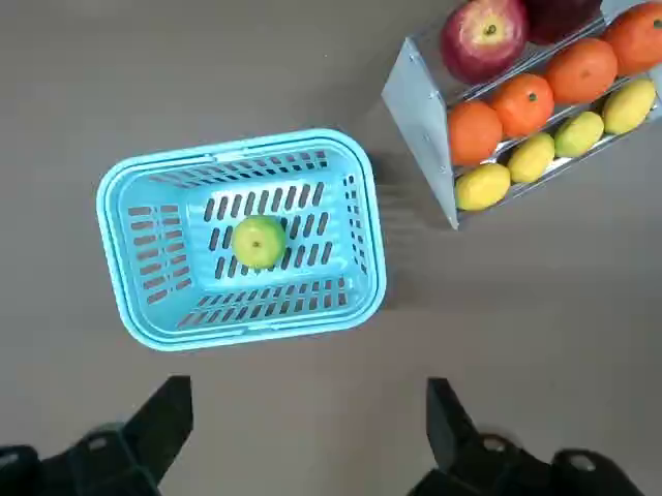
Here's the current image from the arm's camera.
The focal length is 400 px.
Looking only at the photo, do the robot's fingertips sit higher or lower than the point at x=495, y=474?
Higher

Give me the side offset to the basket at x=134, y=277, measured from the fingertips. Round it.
Left 10 inches

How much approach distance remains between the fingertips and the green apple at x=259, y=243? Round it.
17 inches

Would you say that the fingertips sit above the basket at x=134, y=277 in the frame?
No

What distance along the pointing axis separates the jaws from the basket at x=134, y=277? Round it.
13 inches

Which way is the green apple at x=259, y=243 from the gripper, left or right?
Left

